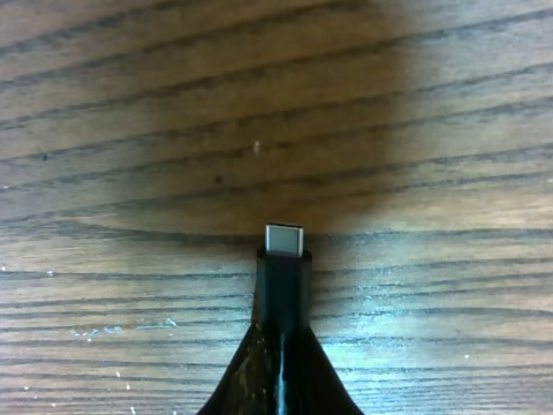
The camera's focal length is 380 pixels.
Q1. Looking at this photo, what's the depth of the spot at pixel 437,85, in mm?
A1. 69

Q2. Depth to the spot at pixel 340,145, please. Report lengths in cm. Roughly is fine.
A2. 8

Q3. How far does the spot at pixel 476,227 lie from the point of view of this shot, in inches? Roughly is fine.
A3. 3

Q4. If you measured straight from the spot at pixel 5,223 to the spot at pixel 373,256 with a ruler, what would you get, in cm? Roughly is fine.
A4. 9

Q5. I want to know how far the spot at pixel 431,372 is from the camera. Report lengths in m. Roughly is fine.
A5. 0.10

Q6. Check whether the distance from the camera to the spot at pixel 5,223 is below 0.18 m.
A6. yes

